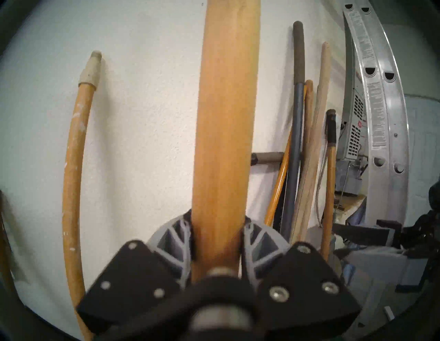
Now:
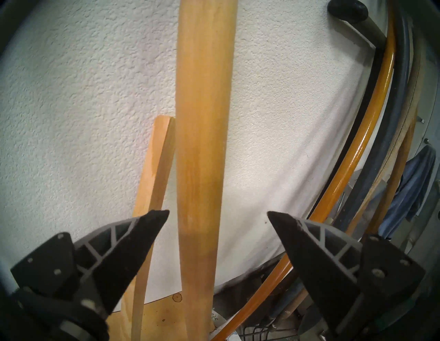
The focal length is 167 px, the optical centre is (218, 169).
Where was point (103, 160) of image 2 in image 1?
hidden
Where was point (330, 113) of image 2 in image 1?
[256, 205]
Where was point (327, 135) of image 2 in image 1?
[259, 216]
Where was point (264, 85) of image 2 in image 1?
hidden
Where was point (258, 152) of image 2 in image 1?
hidden
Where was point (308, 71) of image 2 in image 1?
hidden
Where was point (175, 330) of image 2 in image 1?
out of view
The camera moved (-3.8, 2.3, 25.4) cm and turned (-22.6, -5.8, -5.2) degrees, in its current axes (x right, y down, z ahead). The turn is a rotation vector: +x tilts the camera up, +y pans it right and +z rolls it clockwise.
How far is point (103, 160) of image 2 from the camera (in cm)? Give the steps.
Match in image 1: hidden, so can't triangulate
Estimated depth ≈ 16.1 cm
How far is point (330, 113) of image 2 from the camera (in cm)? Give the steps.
Match in image 1: (256, 205)
Lens distortion: too large to triangulate
Estimated depth ≈ 30.9 cm
